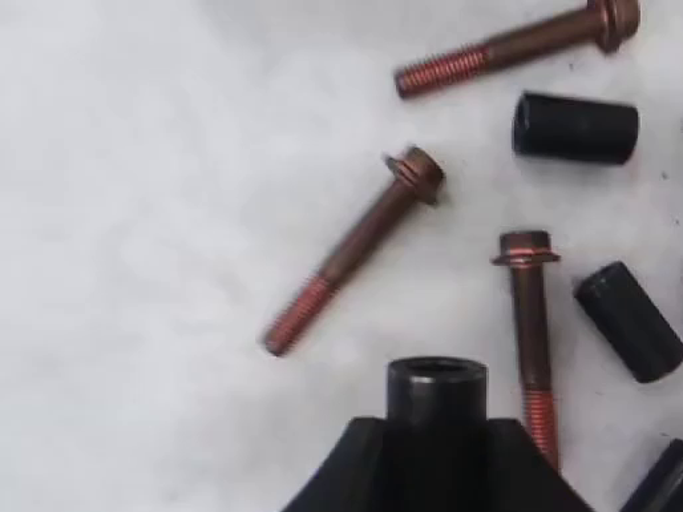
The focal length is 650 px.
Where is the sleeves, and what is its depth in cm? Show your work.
Pixel: (576, 128)
Opposite edges: (513, 122), (637, 136)
Apparent size = √((637 − 513)² + (136 − 122)²) = 125 px
Real size ≈ 3.6 cm
Distance = focal length × real size / apparent size = 650 × 3.6 / 125 = 18.7 cm
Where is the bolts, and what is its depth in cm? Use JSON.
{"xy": [529, 326], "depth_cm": 19.4}
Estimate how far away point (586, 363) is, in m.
0.205
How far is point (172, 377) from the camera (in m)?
0.194
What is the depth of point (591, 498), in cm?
20.5
